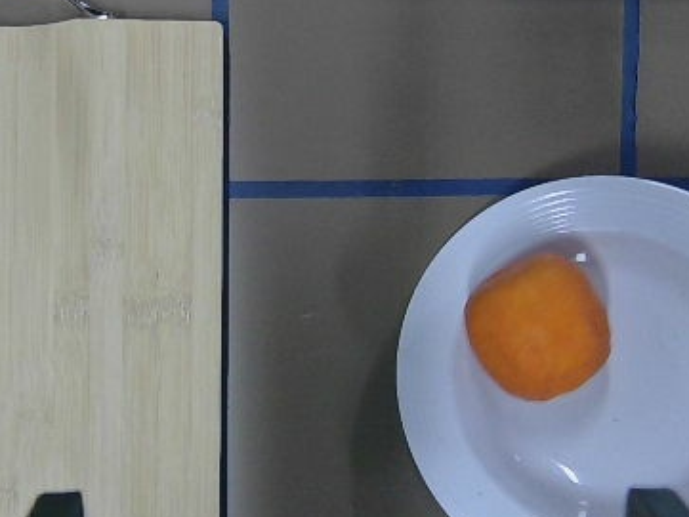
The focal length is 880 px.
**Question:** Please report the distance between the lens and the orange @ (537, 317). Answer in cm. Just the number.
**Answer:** 48.2

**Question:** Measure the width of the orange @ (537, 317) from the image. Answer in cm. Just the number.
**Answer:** 7.6

